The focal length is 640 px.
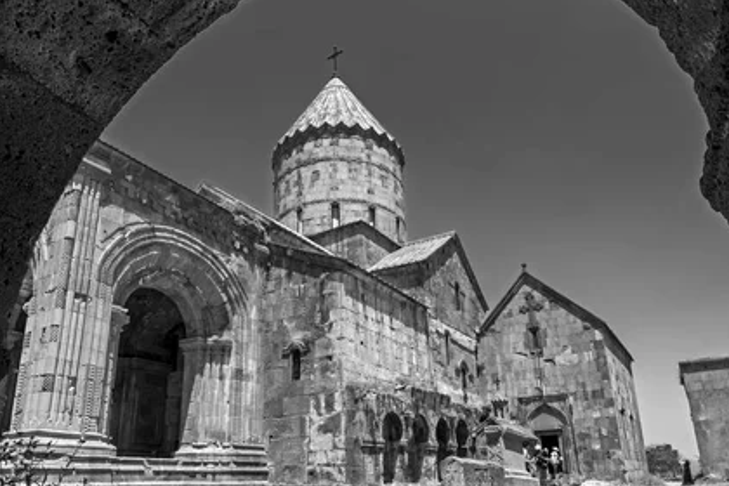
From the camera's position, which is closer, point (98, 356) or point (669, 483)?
point (98, 356)

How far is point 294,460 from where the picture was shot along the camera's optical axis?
41.3 feet

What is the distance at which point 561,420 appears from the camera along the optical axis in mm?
20487

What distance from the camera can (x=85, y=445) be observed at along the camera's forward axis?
8.87m

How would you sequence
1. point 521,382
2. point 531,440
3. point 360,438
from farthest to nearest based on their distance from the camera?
1. point 521,382
2. point 531,440
3. point 360,438

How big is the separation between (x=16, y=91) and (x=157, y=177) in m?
9.33

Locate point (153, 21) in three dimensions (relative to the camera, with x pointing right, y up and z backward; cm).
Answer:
(-76, 79, -227)

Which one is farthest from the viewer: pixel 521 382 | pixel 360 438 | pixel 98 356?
pixel 521 382

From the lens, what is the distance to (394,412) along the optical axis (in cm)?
1349

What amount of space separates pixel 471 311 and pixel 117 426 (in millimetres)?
12512

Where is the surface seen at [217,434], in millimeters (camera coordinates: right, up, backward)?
(-2659, -3463, -11807)

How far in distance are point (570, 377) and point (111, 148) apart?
52.4ft

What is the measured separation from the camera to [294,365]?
1326 centimetres

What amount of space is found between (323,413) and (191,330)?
3.03 m

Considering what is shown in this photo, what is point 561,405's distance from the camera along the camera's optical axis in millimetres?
20591

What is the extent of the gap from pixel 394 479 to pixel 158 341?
6193 millimetres

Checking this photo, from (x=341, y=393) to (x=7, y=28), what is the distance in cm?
1122

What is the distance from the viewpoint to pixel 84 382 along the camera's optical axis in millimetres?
9311

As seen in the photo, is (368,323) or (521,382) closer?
(368,323)

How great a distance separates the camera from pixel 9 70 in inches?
82.2

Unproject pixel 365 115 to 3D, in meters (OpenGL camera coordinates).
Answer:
(0.02, 4.82, -24.10)

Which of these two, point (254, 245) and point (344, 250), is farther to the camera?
point (344, 250)

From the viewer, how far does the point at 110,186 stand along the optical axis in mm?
10325
